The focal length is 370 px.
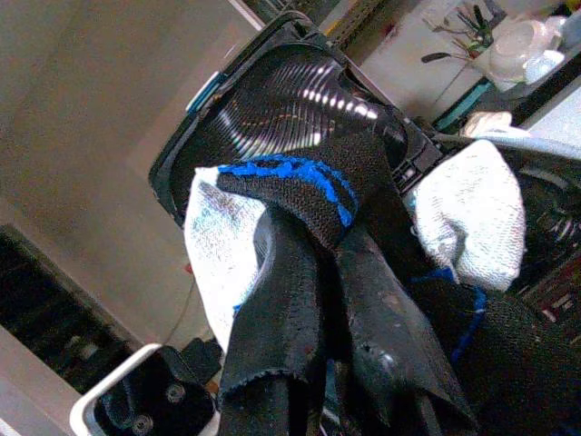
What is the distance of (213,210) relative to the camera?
0.10 meters

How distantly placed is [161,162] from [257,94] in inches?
9.01

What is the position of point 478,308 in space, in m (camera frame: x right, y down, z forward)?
(0.044, 0.022, 0.085)

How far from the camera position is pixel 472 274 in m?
0.10

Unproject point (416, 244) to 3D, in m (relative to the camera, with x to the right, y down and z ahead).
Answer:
(0.034, 0.009, 0.099)

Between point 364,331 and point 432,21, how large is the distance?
1424 mm

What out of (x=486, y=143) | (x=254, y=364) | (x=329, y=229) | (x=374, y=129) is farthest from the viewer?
(x=374, y=129)

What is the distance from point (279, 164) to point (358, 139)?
0.03 meters

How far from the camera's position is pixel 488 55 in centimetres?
93.5

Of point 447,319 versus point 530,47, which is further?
point 530,47

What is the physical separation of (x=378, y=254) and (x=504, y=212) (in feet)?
0.14

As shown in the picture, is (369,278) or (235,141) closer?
(369,278)

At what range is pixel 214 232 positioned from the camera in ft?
0.34

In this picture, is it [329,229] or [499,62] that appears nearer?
[329,229]

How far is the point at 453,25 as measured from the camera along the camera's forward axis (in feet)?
3.99

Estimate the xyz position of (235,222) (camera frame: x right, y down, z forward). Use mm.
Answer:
(-15, 3, 100)

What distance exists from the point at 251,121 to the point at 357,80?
0.20 m

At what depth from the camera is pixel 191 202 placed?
0.11 m

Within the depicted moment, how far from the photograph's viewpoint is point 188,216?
0.11m

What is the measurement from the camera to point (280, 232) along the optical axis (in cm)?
7.2

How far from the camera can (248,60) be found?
65.4 centimetres

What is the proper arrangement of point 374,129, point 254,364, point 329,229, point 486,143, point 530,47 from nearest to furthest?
point 254,364 < point 329,229 < point 486,143 < point 374,129 < point 530,47

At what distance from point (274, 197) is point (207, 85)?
647 millimetres
